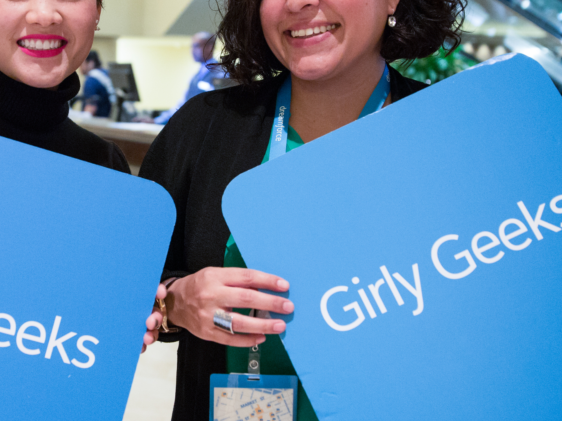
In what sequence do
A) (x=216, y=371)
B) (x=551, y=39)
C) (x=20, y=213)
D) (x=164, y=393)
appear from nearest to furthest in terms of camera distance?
1. (x=20, y=213)
2. (x=216, y=371)
3. (x=164, y=393)
4. (x=551, y=39)

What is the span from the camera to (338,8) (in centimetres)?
118

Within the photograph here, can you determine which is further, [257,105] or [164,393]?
[164,393]

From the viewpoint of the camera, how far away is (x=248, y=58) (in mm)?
1369

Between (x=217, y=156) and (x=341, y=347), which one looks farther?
(x=217, y=156)

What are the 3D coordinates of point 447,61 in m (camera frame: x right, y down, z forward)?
(0.95, -0.86, 4.44)

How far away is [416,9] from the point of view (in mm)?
1358

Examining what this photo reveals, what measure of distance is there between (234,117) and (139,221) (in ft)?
1.33

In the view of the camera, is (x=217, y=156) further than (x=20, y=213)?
Yes

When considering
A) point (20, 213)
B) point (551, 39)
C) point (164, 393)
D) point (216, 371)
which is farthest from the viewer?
point (551, 39)

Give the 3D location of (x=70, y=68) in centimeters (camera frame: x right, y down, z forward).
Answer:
(-34, -23, 116)

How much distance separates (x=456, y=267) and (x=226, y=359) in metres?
0.43

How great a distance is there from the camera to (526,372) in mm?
981

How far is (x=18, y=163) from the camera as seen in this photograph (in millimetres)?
888

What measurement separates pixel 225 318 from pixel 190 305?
95 millimetres

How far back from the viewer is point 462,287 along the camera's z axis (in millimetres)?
977

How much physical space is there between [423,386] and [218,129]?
553 millimetres

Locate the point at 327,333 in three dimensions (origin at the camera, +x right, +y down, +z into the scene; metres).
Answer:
(0.06, 0.15, 0.96)

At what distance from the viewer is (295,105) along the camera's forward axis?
132 centimetres

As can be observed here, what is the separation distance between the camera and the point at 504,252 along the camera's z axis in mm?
986

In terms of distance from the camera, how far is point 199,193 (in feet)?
4.05

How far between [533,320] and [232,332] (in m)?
0.38

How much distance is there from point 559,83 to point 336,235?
6.99 metres
